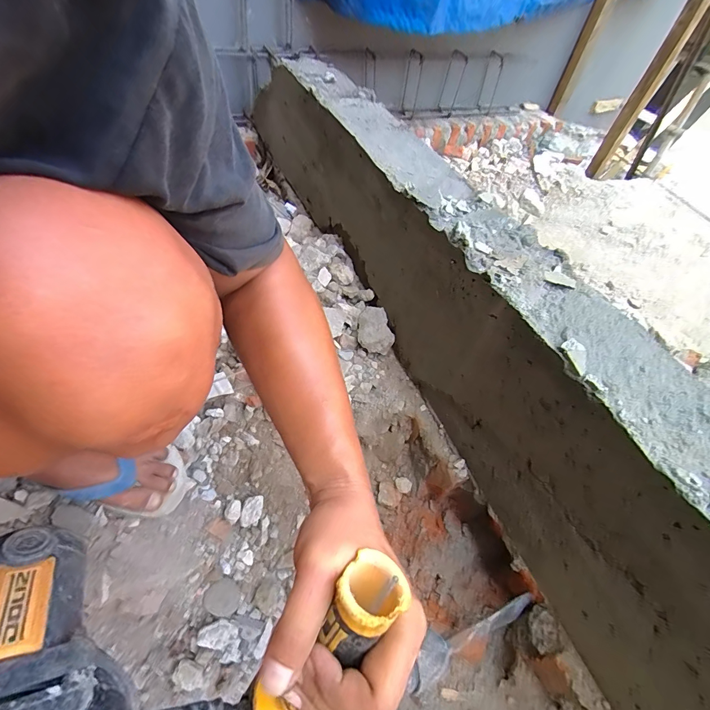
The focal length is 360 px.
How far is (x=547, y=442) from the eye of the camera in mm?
380

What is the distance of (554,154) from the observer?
62.02 inches

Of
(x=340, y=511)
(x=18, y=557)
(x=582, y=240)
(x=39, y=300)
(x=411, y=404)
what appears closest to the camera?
(x=39, y=300)

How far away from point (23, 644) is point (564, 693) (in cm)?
50.5

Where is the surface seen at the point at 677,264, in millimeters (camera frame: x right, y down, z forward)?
(1162, -326, 1314)

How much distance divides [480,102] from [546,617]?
1.872 m

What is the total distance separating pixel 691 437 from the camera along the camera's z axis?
1.012ft

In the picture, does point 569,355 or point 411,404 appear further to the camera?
point 411,404

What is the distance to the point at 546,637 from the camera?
1.380ft

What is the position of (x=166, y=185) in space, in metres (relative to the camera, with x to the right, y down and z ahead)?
(-0.083, -0.074, 0.160)

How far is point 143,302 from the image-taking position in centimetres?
14.6

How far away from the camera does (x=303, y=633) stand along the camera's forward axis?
17.4cm

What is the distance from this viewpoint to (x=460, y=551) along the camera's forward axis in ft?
1.805

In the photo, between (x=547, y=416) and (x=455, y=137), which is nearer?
(x=547, y=416)

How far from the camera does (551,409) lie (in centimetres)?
36.5

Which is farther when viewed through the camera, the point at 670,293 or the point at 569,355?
the point at 670,293

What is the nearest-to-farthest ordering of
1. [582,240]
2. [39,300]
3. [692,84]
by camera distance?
[39,300]
[582,240]
[692,84]

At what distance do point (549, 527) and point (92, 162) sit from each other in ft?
1.594

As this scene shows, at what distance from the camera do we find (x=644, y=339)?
1.238ft

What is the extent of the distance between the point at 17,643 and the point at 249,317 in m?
0.253

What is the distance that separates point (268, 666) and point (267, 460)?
394 mm

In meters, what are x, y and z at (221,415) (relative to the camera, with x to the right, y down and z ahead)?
(-0.199, 0.089, 0.543)

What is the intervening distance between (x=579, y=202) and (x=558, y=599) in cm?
156.8
